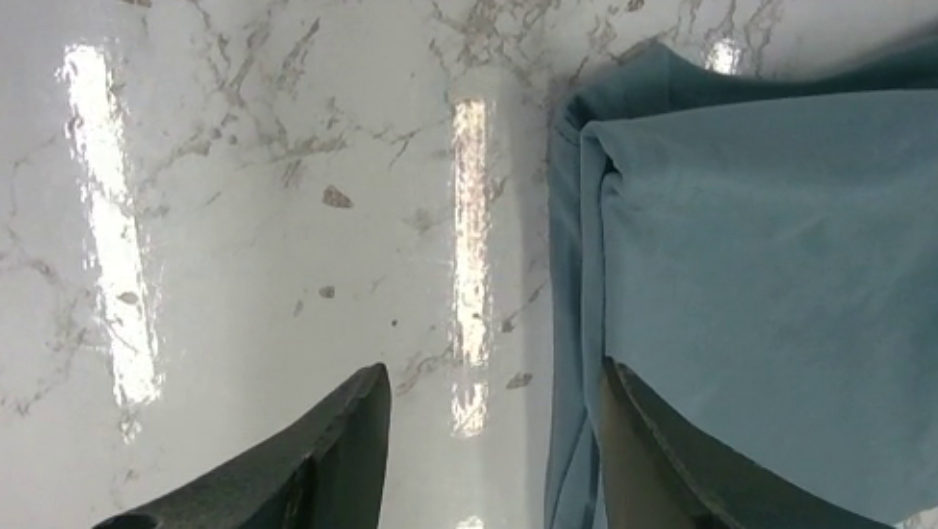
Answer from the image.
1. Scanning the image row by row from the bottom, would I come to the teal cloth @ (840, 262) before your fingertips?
no
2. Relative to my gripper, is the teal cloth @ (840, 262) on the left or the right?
right
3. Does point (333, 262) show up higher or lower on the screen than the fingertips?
higher
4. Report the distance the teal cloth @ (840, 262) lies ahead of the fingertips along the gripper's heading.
0.112 m
